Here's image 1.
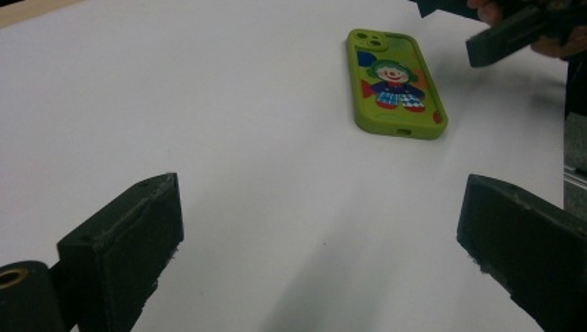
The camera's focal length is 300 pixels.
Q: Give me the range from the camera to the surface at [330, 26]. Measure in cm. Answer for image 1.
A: ~34.9 cm.
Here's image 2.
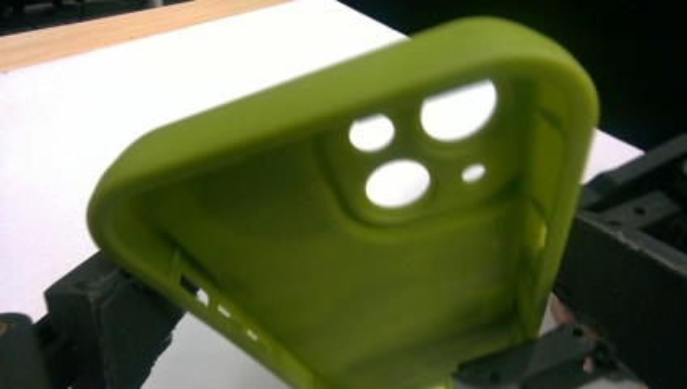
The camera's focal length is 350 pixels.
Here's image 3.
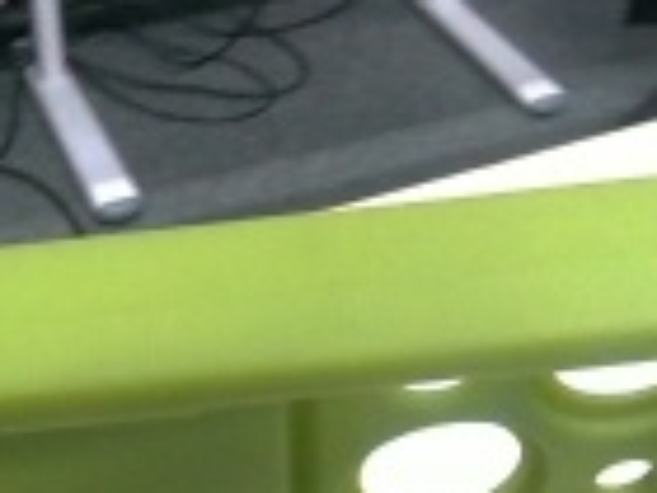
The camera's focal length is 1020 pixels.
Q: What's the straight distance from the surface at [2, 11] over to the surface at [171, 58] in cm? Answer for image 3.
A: ~33.2 cm.
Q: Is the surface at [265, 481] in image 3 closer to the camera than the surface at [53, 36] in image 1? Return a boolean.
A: True
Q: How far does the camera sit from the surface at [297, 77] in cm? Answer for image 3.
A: ~178.6 cm.
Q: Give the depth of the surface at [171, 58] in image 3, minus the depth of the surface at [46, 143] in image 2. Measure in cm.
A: 157.2 cm.
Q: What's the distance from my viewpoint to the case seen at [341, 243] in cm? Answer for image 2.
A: ~7.7 cm.
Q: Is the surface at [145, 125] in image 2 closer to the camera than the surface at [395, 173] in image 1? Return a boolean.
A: False
